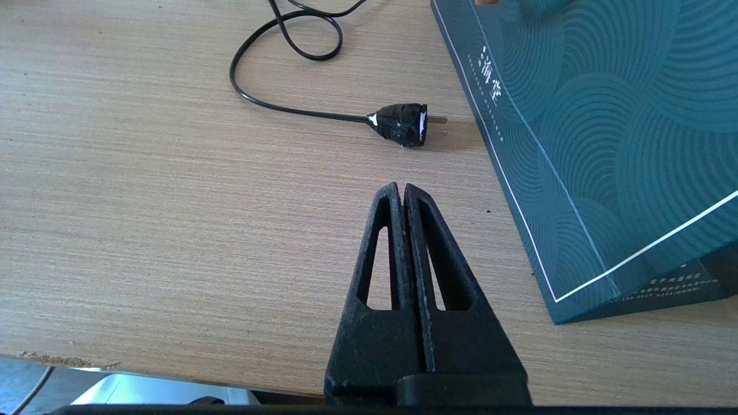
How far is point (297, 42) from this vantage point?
1.064 ft

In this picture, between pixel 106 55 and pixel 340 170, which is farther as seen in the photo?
pixel 106 55

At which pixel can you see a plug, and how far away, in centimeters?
[404,123], 25.7 centimeters

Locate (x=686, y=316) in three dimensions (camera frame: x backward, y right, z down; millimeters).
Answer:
(-221, 188, 64)

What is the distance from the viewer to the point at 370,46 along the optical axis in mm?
320

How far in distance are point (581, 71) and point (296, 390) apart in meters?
0.210

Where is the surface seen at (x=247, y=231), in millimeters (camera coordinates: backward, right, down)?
(-241, -80, 14)

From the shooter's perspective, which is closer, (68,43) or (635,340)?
(635,340)

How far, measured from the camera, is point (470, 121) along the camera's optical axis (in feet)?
0.937

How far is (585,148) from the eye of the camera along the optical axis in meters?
0.171

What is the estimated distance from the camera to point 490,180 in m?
0.262

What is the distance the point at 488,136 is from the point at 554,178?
76mm

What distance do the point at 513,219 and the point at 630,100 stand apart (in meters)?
0.117

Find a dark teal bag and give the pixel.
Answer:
[605,144]

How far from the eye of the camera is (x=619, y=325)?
0.218 meters

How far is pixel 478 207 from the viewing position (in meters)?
0.252

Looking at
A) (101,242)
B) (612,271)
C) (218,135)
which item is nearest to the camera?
(612,271)

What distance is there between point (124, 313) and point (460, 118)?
260mm

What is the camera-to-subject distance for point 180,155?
0.267m
